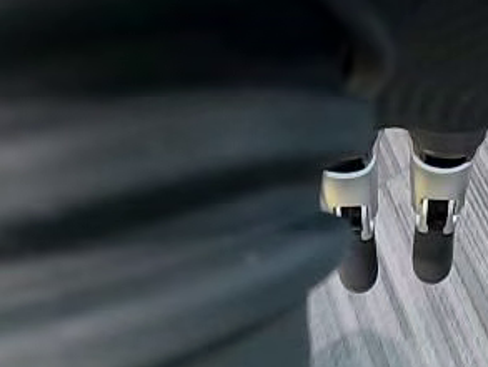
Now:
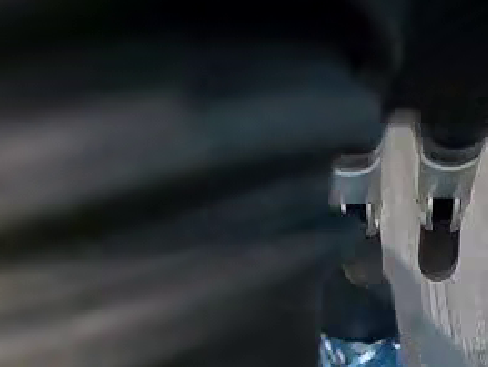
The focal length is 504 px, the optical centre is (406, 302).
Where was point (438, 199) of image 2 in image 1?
on the gripper
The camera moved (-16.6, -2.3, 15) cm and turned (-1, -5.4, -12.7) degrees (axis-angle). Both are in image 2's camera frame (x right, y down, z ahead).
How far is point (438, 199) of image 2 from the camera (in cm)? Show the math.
In image 1: it moves with the camera, so can't triangulate
Depth ≈ 14.4 cm
